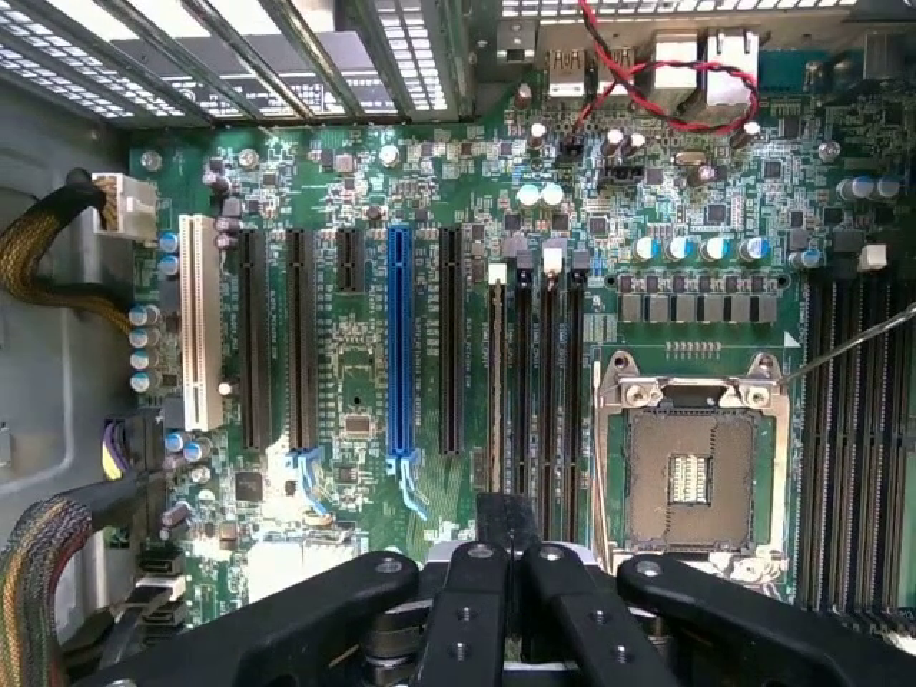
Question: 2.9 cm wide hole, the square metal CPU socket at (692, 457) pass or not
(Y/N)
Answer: N.

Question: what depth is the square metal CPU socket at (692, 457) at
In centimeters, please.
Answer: Roughly 22.3 cm.

